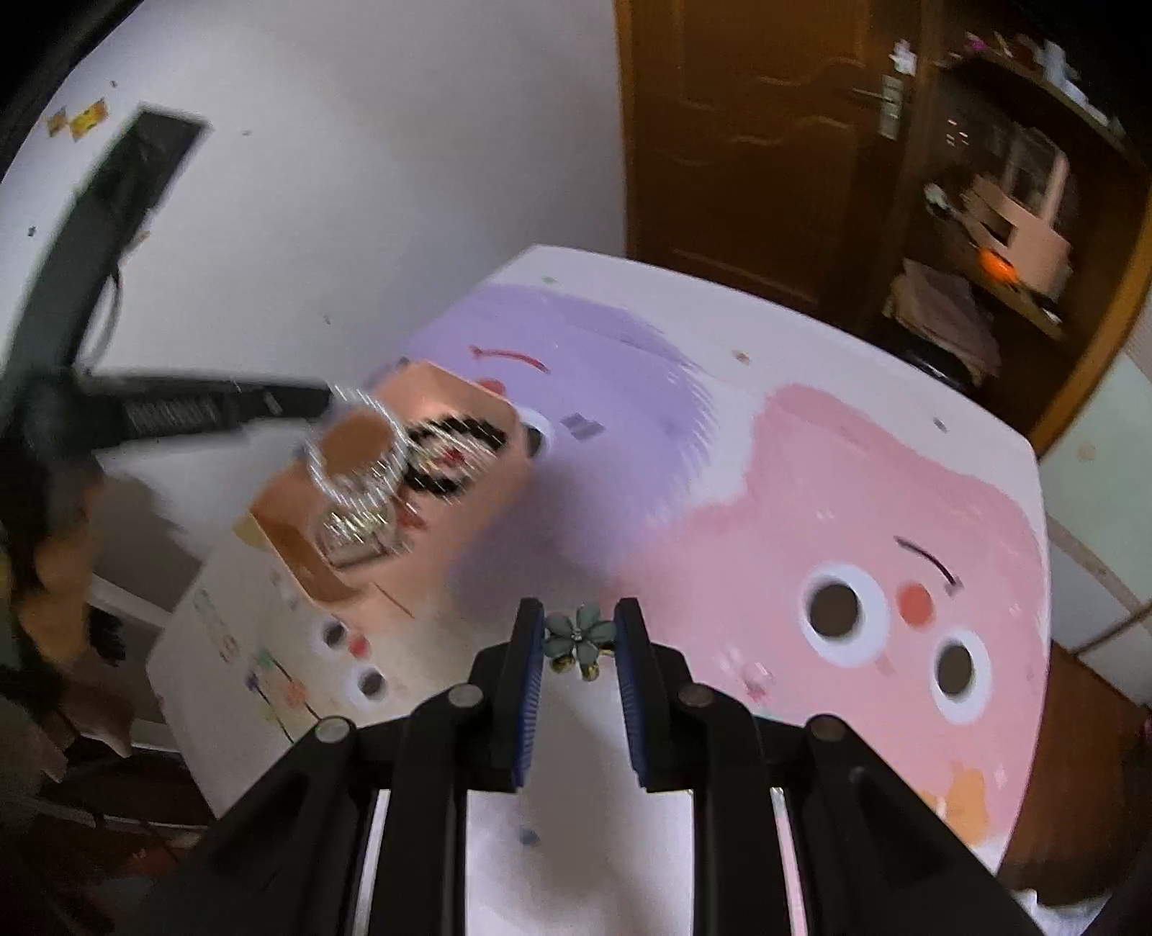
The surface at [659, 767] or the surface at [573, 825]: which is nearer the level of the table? The surface at [573, 825] is lower.
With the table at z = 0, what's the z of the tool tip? The drop is 12.0 centimeters.
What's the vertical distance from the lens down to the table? It's 24.8 centimeters up.
